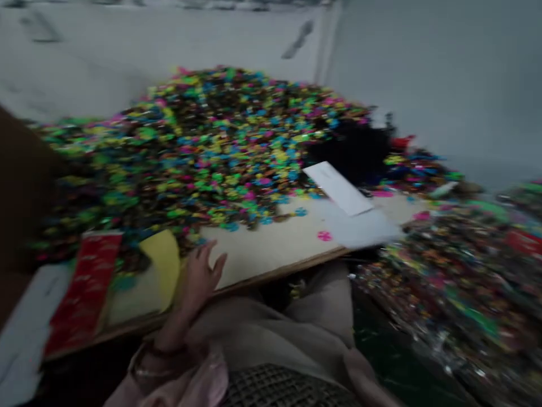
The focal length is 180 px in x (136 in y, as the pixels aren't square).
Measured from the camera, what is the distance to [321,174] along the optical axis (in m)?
0.707

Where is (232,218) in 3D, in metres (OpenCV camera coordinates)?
(-0.134, 0.067, 0.622)

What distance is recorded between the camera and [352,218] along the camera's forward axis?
2.142ft

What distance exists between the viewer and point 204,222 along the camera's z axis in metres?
0.642

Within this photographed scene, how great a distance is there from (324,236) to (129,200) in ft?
2.095

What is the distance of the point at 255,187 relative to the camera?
0.701 meters

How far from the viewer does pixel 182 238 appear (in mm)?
554

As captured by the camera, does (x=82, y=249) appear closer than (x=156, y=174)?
Yes

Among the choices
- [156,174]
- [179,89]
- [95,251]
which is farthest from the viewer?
[179,89]

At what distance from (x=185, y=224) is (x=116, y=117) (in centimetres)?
88.3

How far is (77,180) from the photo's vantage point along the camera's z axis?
0.617 meters

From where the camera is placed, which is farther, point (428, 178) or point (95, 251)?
point (428, 178)

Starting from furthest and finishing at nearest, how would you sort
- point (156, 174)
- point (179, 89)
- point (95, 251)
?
point (179, 89) → point (156, 174) → point (95, 251)

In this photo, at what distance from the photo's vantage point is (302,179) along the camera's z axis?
0.728 meters

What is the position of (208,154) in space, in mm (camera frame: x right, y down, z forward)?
(-255, -267, 732)

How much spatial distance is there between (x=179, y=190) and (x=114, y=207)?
19.6 centimetres

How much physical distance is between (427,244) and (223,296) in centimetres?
53.7

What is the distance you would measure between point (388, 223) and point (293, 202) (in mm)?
354

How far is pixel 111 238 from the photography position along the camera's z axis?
52.8 centimetres

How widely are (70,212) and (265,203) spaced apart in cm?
65.8

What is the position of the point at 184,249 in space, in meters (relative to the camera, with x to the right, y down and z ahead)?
(-0.251, 0.176, 0.525)

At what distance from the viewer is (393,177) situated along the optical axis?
71.8cm
